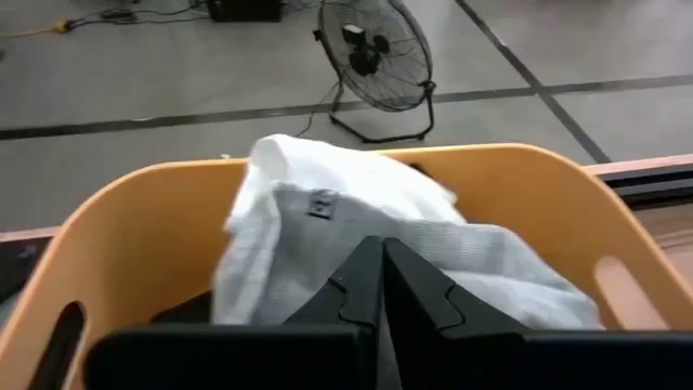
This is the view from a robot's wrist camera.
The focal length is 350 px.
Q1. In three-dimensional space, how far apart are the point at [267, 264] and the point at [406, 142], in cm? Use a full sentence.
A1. The actual distance between the point at [267, 264] and the point at [406, 142] is close to 153.4 centimeters.

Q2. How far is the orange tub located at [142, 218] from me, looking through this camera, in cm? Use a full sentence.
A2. Looking through the camera, the orange tub located at [142, 218] is about 14.5 centimeters away.

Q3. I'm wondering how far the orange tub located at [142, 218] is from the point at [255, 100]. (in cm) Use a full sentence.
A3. The point at [255, 100] and the orange tub located at [142, 218] sit about 178.8 centimeters from each other.

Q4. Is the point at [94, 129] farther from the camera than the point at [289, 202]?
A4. Yes

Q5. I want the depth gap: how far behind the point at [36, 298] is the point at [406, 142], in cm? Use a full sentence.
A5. The distance from the camera to the point at [406, 142] exceeds that to the point at [36, 298] by 148.3 centimeters.

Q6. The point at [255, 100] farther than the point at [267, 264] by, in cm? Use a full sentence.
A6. Relative to the point at [267, 264], the point at [255, 100] is further back by 169.7 centimeters.

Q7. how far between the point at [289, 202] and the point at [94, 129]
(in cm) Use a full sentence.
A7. Between the point at [289, 202] and the point at [94, 129], the distance is 193.8 centimeters.

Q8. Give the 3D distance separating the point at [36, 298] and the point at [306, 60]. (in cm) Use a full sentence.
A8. Measured in 3D, the distance from the point at [36, 298] to the point at [306, 60] is 218.0 centimeters.

